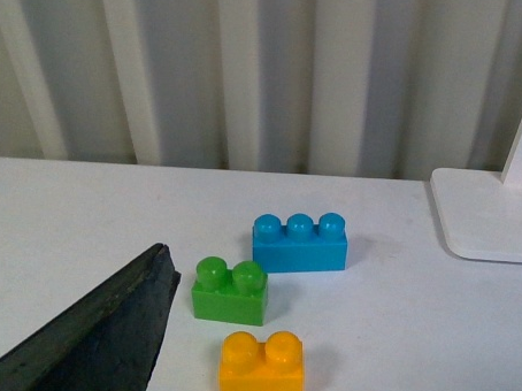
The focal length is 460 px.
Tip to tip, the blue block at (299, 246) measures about 9.4 cm.
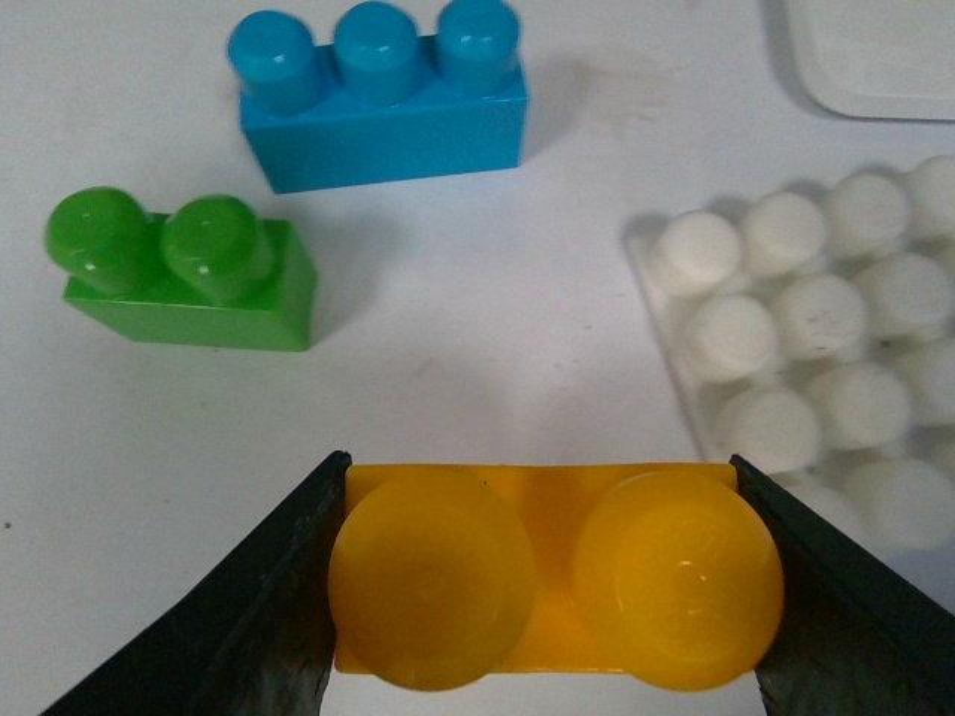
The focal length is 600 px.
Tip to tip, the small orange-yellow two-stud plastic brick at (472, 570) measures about 5.6 cm.
